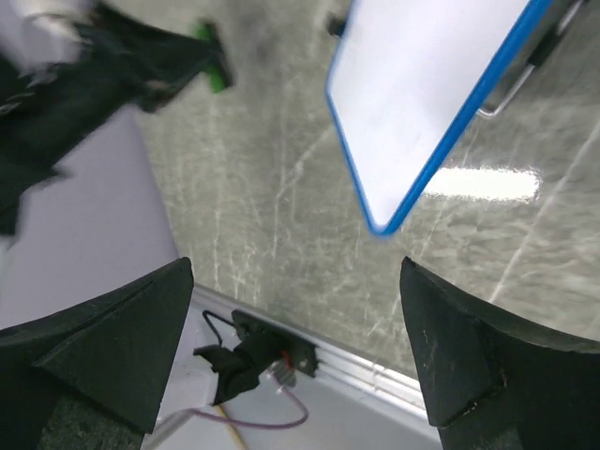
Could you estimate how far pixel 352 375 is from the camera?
54.4 cm

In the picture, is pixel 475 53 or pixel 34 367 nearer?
pixel 34 367

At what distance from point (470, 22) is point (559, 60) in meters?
0.141

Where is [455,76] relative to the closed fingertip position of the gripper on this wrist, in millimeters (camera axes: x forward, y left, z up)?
(18, -73, 86)

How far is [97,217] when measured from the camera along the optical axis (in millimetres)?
682

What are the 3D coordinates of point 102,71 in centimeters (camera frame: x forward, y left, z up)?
(31.7, 17.8, 13.2)

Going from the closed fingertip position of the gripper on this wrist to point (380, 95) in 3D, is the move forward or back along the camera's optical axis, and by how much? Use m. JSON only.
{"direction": "forward", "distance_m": 0.089}

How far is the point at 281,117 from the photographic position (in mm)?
445

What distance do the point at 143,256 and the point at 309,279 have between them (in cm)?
41.4

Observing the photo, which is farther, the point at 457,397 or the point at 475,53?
the point at 475,53

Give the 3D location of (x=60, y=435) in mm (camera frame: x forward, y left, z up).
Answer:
(74, 50, -43)

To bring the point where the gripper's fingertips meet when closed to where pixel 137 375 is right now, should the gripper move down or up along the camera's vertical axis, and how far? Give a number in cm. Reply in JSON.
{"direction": "down", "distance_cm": 2.5}

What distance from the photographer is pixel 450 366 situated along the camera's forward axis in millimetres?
96

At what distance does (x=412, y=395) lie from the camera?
1.569 feet

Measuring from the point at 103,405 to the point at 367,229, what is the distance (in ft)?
1.183

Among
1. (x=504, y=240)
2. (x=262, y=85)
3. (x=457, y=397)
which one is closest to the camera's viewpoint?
(x=457, y=397)

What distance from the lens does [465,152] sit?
1.053 feet

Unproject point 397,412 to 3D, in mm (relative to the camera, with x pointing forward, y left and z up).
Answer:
(513, -126, -267)

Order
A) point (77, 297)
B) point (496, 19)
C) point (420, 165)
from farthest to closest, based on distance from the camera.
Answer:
point (77, 297) > point (420, 165) > point (496, 19)

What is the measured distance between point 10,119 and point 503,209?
40.9cm

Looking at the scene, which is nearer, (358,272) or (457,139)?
(457,139)

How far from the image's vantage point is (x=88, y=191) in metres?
0.664

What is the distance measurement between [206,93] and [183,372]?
390mm

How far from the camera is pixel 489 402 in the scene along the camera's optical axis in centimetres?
7.6

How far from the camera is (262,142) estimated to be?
0.482m

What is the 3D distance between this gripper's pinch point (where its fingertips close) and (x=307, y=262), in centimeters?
36.9

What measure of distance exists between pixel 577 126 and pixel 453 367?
254mm
